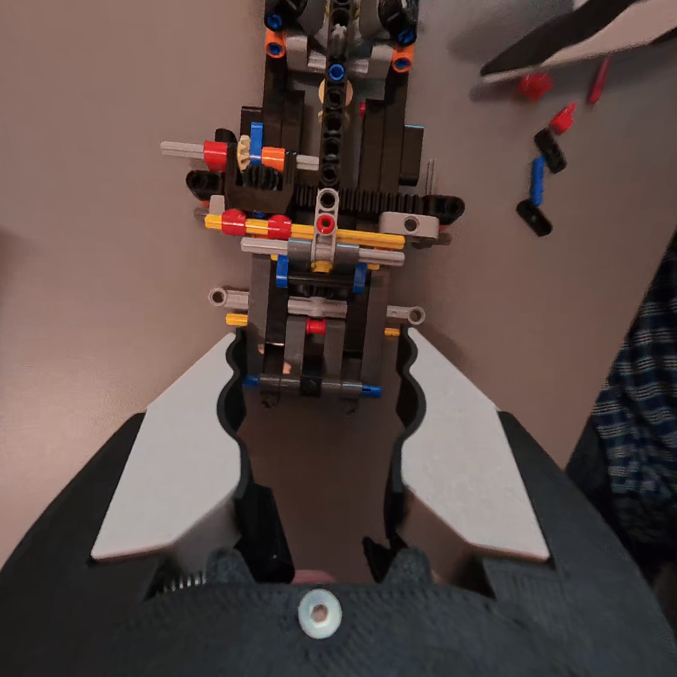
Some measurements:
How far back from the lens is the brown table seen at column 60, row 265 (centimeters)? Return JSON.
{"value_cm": 13.1}
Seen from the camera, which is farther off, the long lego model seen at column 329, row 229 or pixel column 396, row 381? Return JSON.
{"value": "pixel column 396, row 381"}
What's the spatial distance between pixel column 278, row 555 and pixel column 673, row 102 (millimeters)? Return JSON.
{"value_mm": 341}
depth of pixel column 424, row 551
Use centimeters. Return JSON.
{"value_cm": 6.5}
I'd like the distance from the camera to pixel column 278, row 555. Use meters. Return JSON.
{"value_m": 0.154}
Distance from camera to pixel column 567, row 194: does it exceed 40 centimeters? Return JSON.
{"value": false}
